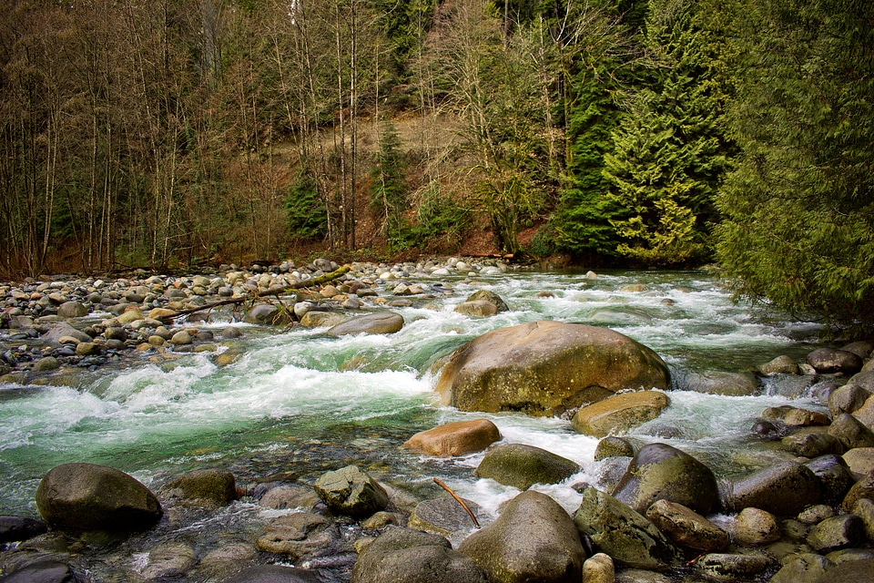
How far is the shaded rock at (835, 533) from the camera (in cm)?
349.6
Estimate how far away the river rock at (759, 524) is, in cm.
365.0
